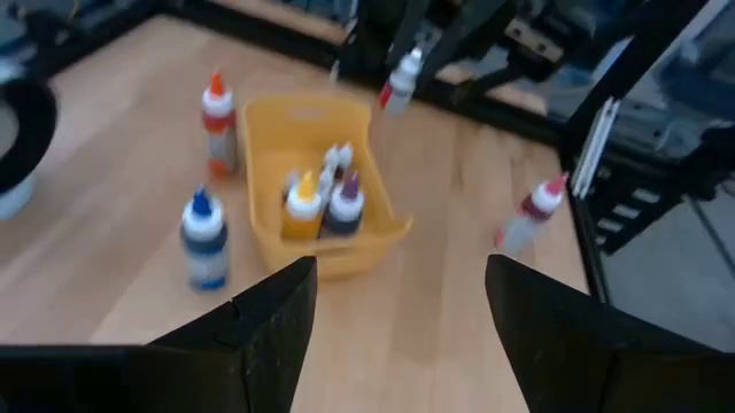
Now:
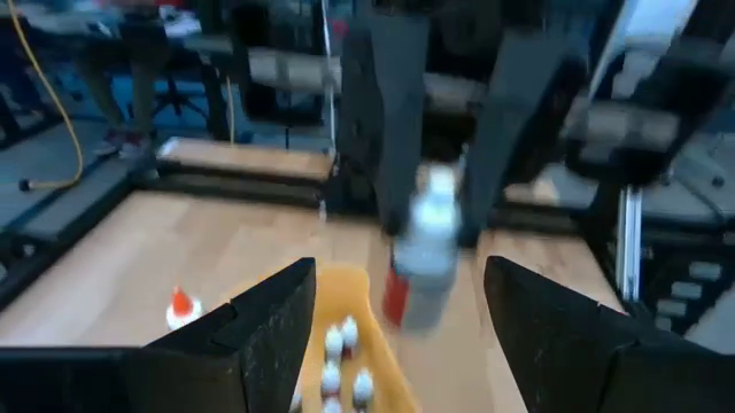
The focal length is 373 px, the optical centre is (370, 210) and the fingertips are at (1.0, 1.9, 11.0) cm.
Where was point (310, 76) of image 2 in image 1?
out of view
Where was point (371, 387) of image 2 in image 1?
[359, 198]
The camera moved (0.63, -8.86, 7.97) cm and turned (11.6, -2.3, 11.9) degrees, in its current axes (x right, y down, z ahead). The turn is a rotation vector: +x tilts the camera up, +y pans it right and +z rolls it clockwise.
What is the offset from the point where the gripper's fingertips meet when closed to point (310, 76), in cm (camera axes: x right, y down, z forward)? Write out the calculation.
In image 1: out of view, so can't triangulate
Estimated depth ≈ 15.5 cm
Right of the camera = (x - centre x) · depth / focal length = (310 - 370) · 15.5 / 373 = -2.5 cm
Down from the camera = (y - centre y) · depth / focal length = (76 - 210) · 15.5 / 373 = -5.6 cm
From the fingertips = (right, down, depth) - fingertips = (-2.5, -5.6, 15.5) - (1.0, 1.9, 11.0) = (-3.5, -7.5, 4.5) cm
Is that point where the fingertips would close? no
